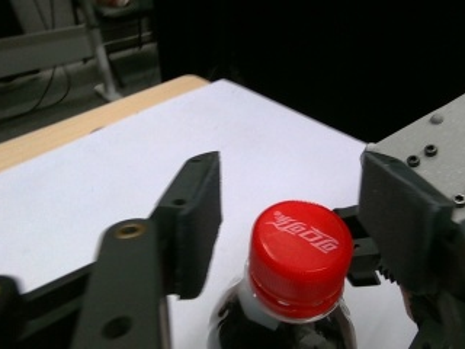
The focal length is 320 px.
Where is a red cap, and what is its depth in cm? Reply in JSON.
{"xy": [301, 237], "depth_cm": 10.3}
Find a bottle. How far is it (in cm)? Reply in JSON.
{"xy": [282, 309], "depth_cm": 10.3}
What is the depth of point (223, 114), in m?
0.53
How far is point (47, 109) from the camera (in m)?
1.62
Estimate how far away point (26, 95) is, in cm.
170.0
